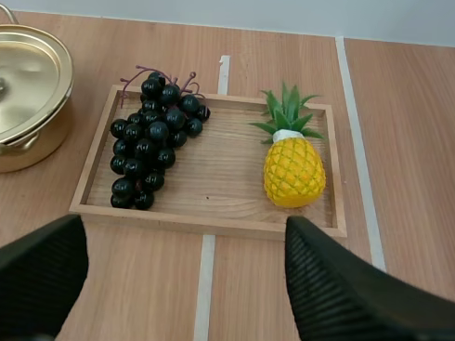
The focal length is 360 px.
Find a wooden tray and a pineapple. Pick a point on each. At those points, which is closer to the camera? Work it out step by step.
Wooden tray: at (212, 195), depth ≈ 37.0 cm
Pineapple: at (292, 168), depth ≈ 32.8 cm
Depths: 32.8 < 37.0
Closer: pineapple
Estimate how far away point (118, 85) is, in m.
0.427
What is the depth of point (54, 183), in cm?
37.8
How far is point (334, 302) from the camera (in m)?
0.076
